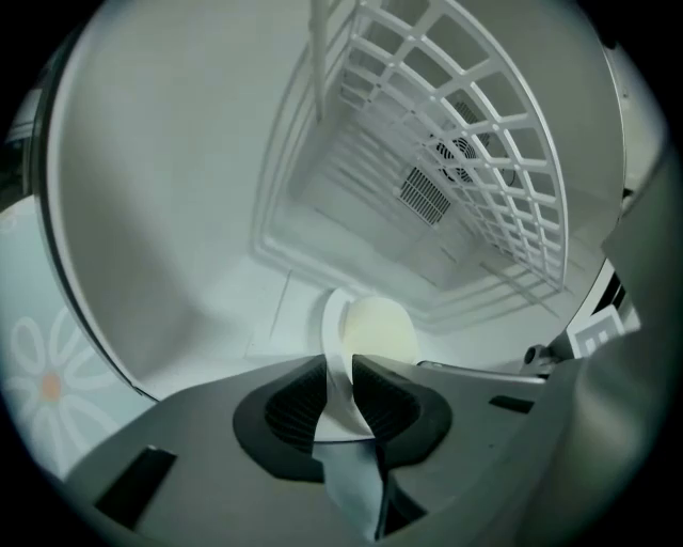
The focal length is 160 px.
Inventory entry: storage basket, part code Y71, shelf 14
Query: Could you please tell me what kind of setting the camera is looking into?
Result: A white, bin-like appliance interior
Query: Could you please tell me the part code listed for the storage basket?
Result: The part code listed for the storage basket is Y71.
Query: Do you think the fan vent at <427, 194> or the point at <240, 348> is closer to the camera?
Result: The point at <240, 348>
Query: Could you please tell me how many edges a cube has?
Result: 12 edges
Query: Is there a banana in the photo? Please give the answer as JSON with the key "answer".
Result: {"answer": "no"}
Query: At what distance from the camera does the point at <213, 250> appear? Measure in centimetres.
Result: 8.4 centimeters
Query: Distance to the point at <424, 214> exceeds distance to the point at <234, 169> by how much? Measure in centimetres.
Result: 16.1 centimeters
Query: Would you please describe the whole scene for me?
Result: The camera looks into a white compartment with slotted openings at the far end and a white lattice panel along one side. In the foreground, a gripper with dark ridged pads is by a curved white piece, next to a smooth, pale cream object. Part of a light blue surface with a flower design shows at the left edge.
